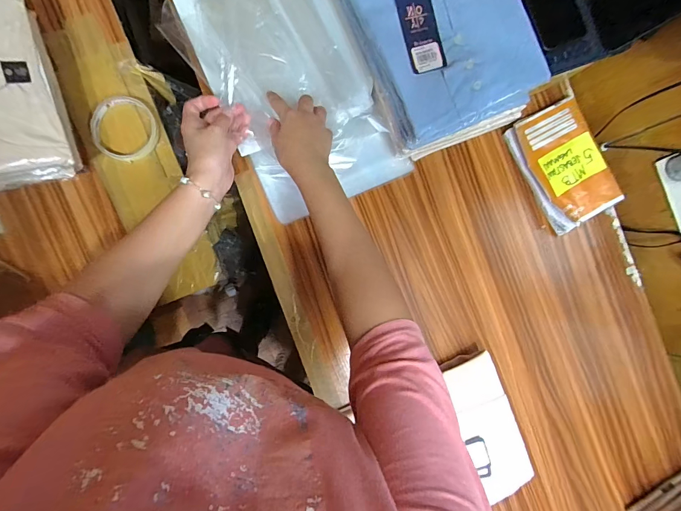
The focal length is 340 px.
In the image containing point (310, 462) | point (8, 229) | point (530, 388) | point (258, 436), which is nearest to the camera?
point (310, 462)

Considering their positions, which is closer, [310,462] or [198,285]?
[310,462]

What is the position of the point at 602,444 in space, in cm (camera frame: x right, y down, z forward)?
(45.6, 33.0, 58.8)

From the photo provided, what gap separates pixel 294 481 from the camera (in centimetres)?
22.7

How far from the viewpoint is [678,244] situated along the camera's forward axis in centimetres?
54.8

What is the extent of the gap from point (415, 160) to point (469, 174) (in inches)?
3.94

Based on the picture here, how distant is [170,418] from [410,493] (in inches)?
6.54

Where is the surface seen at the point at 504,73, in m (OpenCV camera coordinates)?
(0.215, -0.238, 0.442)

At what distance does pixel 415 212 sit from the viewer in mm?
545

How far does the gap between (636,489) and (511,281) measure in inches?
17.03

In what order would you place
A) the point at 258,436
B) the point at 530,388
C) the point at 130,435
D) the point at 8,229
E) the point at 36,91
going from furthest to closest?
the point at 530,388
the point at 8,229
the point at 36,91
the point at 258,436
the point at 130,435

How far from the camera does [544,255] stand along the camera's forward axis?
1.909ft

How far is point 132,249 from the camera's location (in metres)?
0.336

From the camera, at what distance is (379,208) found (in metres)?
0.534

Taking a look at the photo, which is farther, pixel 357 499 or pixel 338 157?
pixel 338 157

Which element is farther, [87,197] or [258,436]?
[87,197]

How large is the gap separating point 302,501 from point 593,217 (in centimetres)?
64.1

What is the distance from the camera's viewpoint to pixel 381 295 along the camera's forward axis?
33.4cm

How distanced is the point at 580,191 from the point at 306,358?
0.542 m

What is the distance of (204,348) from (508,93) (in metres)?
0.555

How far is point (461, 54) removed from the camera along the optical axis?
433 millimetres

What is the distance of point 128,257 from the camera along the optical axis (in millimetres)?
332

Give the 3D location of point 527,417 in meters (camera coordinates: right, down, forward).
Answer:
(0.314, 0.271, 0.566)
